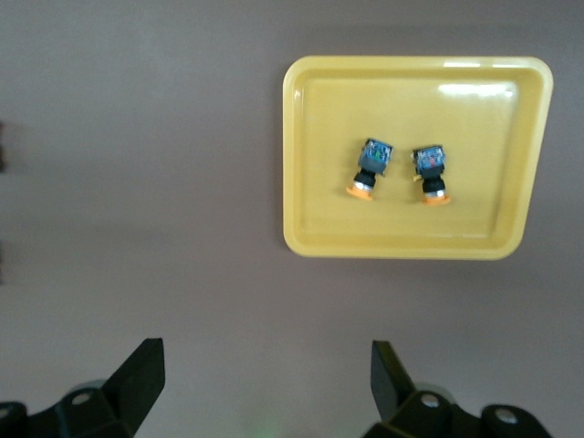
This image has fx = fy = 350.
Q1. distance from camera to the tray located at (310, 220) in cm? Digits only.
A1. 51.9

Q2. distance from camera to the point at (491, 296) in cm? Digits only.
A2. 53.9

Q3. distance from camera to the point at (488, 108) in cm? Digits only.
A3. 46.5

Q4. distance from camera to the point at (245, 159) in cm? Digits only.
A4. 49.6

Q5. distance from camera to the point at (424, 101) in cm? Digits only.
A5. 46.6

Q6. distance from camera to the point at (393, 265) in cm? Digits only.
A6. 53.2

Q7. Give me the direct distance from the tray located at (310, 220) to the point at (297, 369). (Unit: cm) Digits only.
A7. 26.1

